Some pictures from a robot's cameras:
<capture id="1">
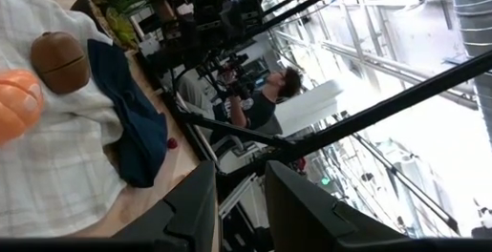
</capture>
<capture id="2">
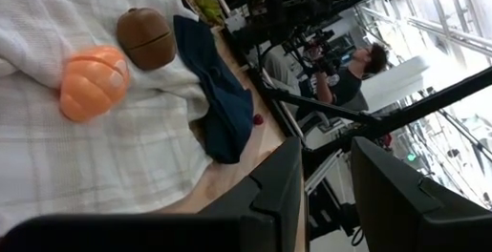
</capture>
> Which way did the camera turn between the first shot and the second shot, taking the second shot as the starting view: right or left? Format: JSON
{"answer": "right"}
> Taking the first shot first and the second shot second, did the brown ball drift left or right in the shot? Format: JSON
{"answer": "right"}
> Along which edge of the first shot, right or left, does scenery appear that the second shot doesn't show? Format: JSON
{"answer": "right"}
